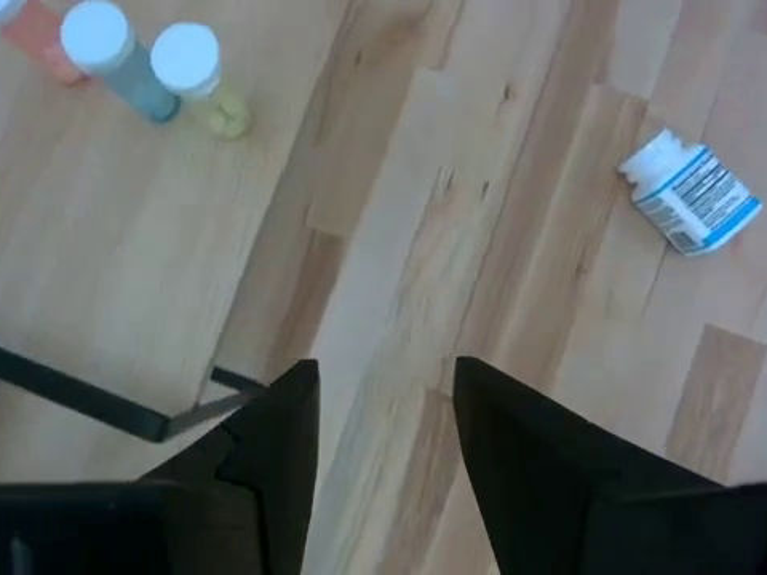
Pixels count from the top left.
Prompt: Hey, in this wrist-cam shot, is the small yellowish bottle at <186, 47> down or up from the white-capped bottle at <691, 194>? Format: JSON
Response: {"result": "up"}

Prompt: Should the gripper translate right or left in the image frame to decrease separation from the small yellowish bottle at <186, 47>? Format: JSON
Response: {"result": "left"}

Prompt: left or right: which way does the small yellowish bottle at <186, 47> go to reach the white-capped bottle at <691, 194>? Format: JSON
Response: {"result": "right"}

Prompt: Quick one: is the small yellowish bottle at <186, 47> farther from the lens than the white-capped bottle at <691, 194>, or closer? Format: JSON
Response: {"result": "closer"}

